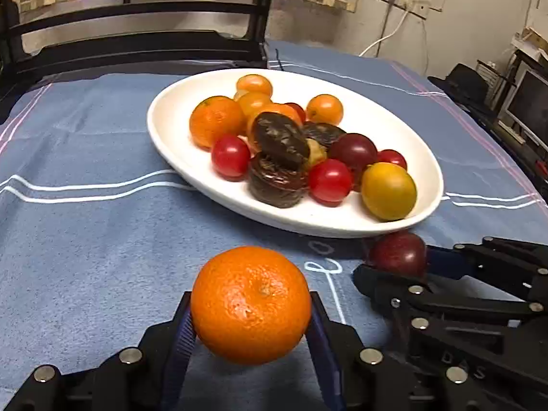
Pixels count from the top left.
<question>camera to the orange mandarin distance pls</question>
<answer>9.3 centimeters</answer>
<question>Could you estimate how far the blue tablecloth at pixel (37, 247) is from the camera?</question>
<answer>15.0 centimeters</answer>
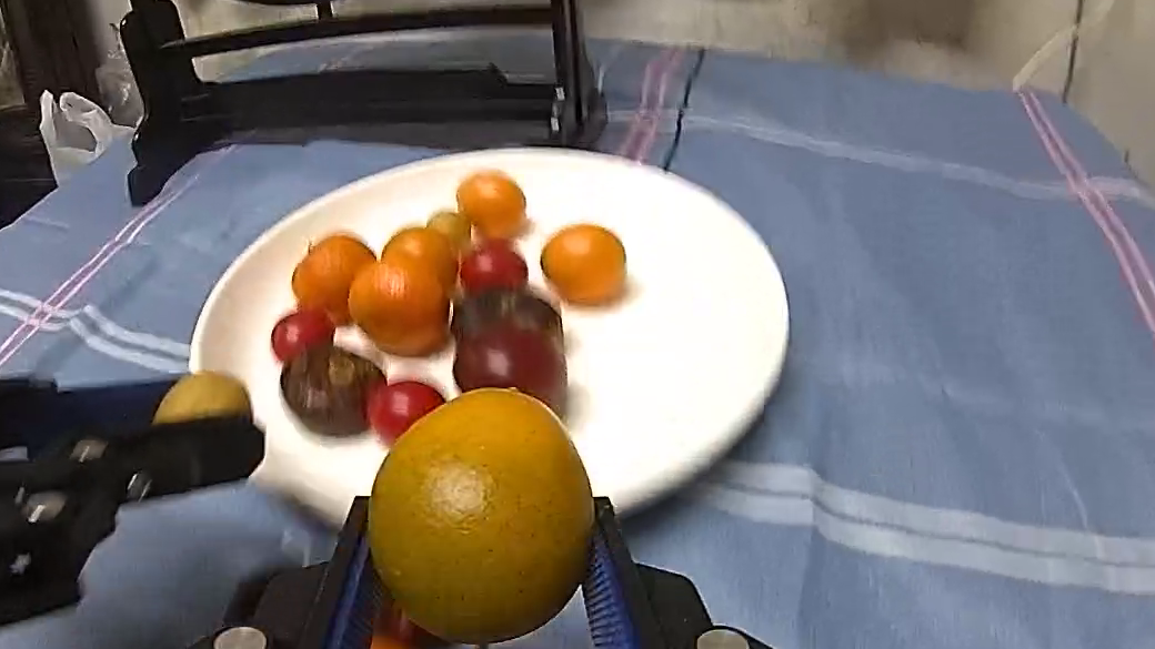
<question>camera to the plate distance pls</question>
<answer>29.6 centimeters</answer>
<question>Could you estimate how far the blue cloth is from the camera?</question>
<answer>25.4 centimeters</answer>
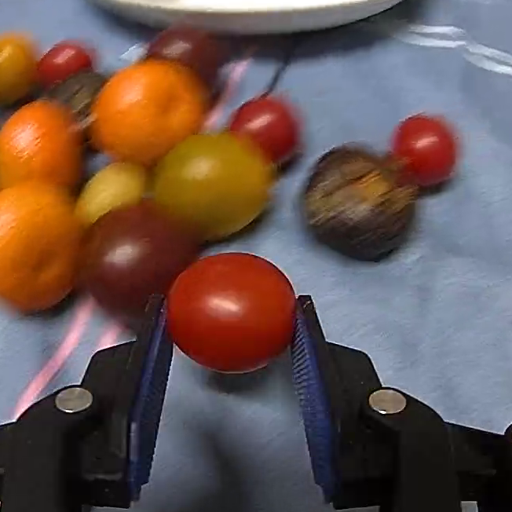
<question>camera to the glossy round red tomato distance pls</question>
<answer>10.6 centimeters</answer>
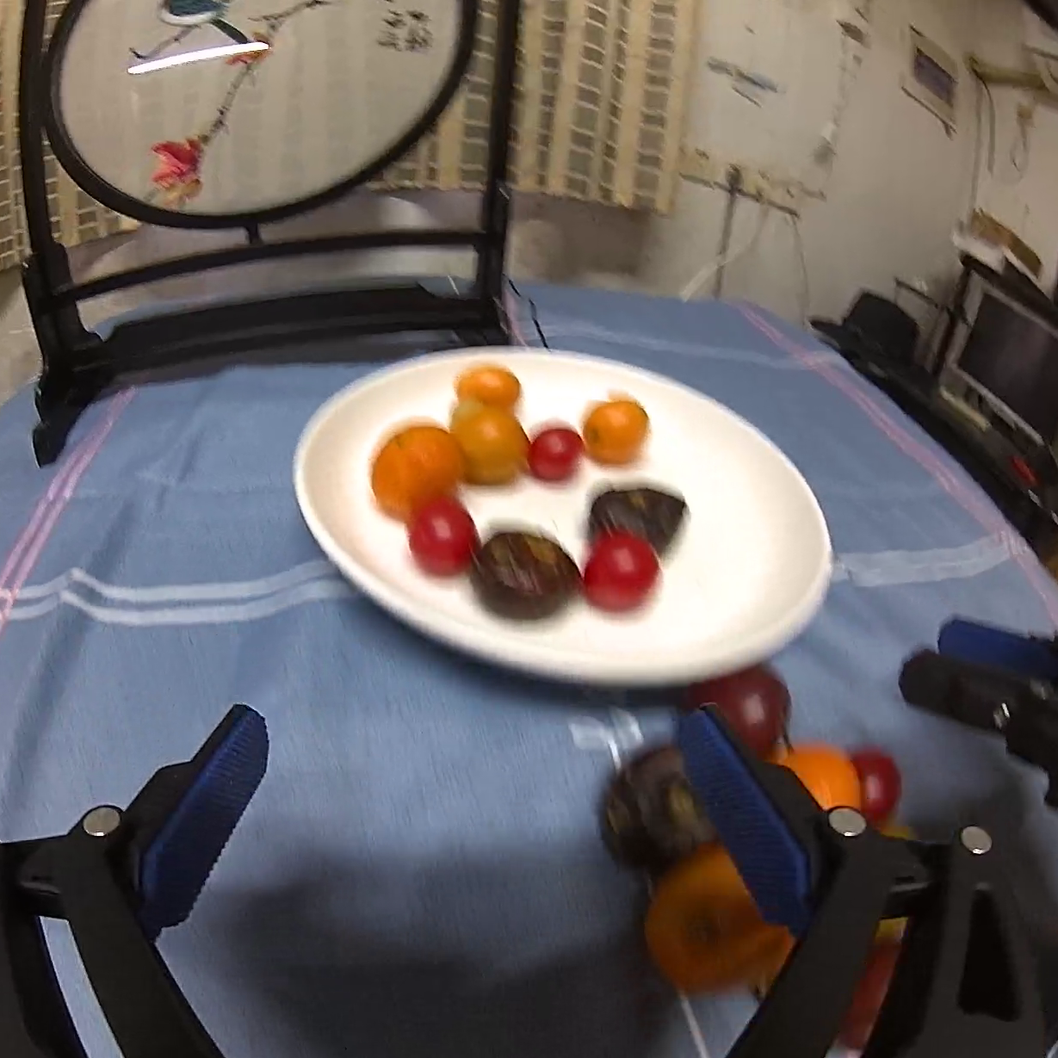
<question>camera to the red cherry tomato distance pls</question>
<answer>19.7 centimeters</answer>
